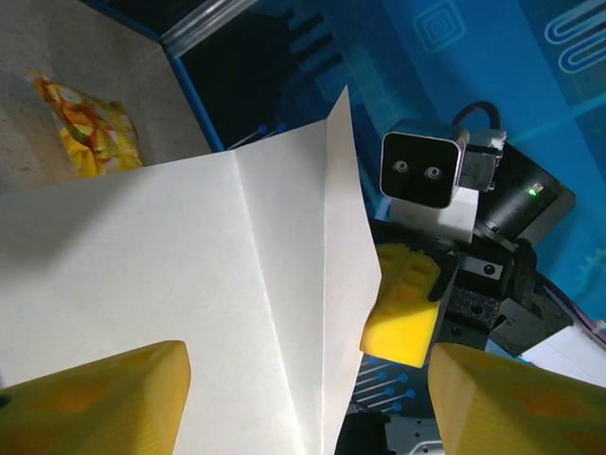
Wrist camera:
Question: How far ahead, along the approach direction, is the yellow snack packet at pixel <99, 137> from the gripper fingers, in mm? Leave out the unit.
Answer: 315

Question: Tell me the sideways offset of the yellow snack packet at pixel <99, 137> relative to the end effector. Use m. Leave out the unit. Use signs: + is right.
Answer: -0.221

